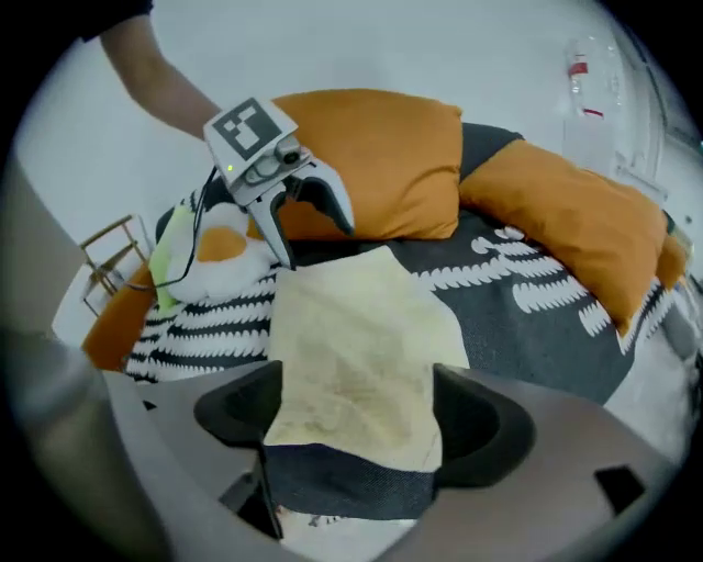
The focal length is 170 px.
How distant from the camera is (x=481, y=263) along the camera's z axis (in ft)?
0.80

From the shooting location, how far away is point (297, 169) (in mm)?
175

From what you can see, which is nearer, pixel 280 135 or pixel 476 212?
pixel 280 135

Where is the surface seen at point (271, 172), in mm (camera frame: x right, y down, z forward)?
(-89, -123, 155)

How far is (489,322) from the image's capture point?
0.17 meters

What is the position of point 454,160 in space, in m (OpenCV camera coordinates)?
(0.218, -0.263, 0.278)

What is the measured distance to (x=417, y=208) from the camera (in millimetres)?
311

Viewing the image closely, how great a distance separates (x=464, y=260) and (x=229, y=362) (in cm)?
42.7

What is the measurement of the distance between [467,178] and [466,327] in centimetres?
43.1

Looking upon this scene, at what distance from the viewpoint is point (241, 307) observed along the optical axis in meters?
0.30

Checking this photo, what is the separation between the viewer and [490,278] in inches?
8.54

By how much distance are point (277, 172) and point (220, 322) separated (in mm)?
295

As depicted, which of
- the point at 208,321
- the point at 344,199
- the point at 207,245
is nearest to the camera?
the point at 344,199

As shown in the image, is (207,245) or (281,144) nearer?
(281,144)

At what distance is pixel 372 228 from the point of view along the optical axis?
34.8cm

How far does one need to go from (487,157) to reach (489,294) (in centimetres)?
49.8

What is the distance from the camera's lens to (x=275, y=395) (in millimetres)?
71

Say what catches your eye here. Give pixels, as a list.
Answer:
- cloth [352,330]
